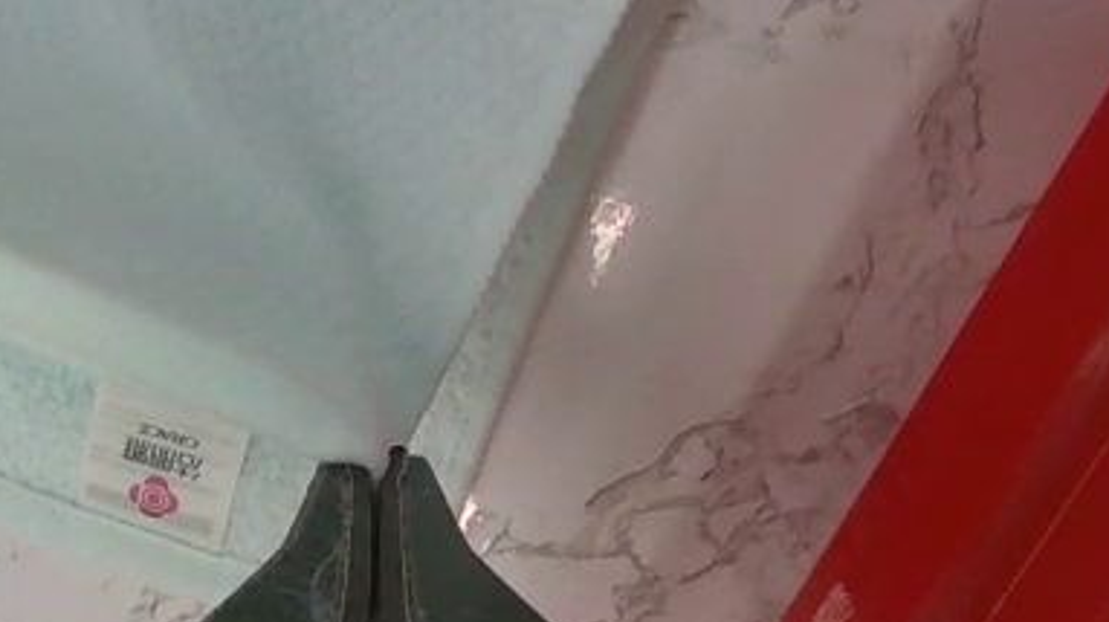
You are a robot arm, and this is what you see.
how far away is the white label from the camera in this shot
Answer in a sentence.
The estimated depth of the white label from the camera is 222 mm.
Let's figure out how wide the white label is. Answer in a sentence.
A grasp on the white label requires a jaw opening of about 30 mm.
